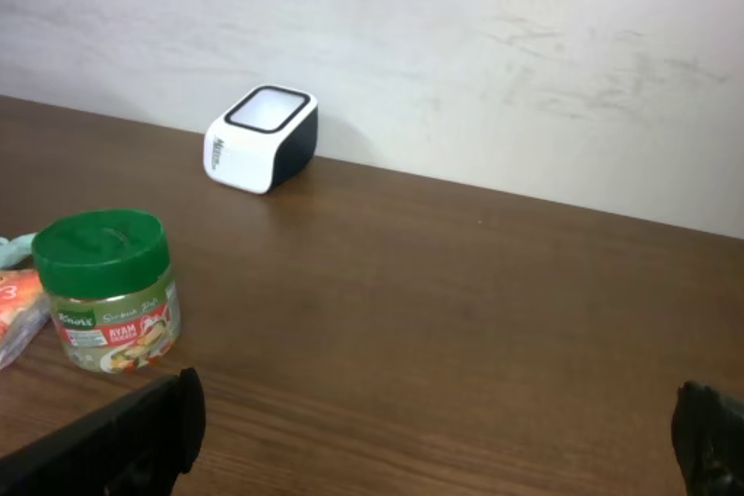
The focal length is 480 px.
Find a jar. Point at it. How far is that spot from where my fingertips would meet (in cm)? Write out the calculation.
Where the fingertips would meet: pixel (425, 405), depth ≈ 9.5 cm
Jar: pixel (101, 248), depth ≈ 26.7 cm
Forward = object depth − fingertip depth = 26.7 − 9.5 = 17.2 cm
Right of the fingertips ≈ -18.4 cm
Down from the fingertips ≈ -2.5 cm
Total distance = √(forward² + right² + down²) = √(17.2² + (-18.4)² + (-2.5)²) = 25.3 cm
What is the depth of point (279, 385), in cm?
30.5
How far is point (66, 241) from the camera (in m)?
0.268
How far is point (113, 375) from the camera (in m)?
0.293
